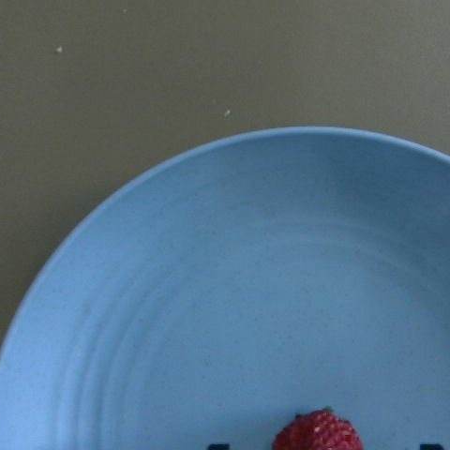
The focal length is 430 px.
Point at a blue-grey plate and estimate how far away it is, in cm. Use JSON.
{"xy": [279, 274], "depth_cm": 17.4}
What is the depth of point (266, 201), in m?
0.17
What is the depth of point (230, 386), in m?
0.17
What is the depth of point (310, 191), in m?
0.17
